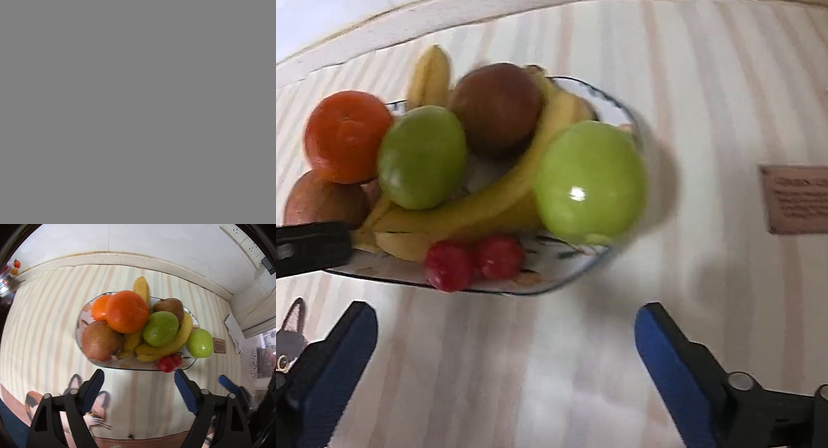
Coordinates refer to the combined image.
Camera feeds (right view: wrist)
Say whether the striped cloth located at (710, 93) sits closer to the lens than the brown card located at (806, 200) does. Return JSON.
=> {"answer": false}
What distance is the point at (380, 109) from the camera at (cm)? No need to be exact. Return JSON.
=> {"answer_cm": 20}
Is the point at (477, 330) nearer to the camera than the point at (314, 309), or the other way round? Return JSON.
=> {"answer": "point at (477, 330)"}
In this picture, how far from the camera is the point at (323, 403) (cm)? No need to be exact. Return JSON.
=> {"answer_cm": 7}
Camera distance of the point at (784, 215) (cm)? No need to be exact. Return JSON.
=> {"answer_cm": 20}
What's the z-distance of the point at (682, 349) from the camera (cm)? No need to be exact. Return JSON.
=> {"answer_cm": 9}
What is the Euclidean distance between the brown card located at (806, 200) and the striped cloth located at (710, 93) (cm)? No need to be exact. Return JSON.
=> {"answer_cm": 11}
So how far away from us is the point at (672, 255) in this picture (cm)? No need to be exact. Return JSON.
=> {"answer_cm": 20}
